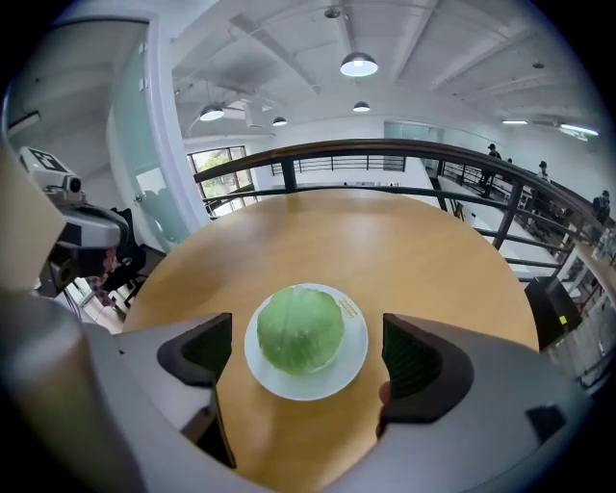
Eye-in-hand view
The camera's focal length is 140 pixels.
> Need depth of the surface at (355, 209) from the camera. In inches, please.
approximately 18.4 in
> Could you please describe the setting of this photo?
It is a bright indoor space with white walls, a white ceiling, hanging lamps and a dark railing overlooking another area.
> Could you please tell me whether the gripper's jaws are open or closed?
They are open.
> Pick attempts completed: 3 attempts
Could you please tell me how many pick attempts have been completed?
So far, 3 attempts have been completed.
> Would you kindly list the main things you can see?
I can see a green cabbage, a white plate, a wooden-coloured table, gripper jaws, a dark railing, hanging lamps and a few people in the background.
> I'm checking: the round green cabbage at (300, 329) further than 9 in from the camera? (yes/no)
no
> I'd like to know which is nearer the camera: the small white dish at (342, 376) or the dark railing at (385, 155).
the small white dish
